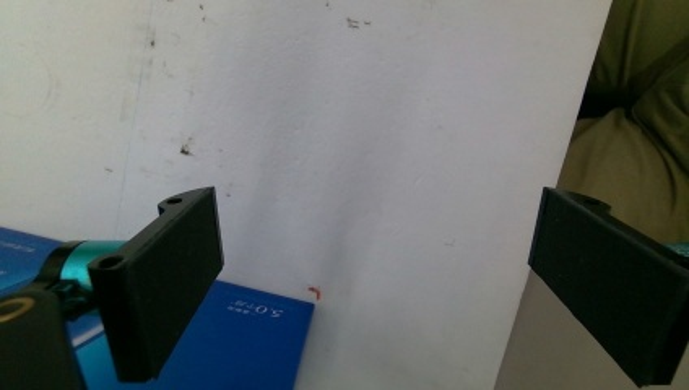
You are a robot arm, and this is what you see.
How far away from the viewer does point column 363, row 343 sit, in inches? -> Roughly 10.2 inches
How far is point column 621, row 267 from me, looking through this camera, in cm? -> Roughly 7.2 centimeters
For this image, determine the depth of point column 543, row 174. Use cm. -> Roughly 24.3 centimeters
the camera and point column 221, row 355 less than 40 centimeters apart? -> Yes
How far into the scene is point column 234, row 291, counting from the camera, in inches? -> Roughly 9.7 inches
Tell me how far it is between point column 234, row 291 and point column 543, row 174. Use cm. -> Roughly 22.9 centimeters
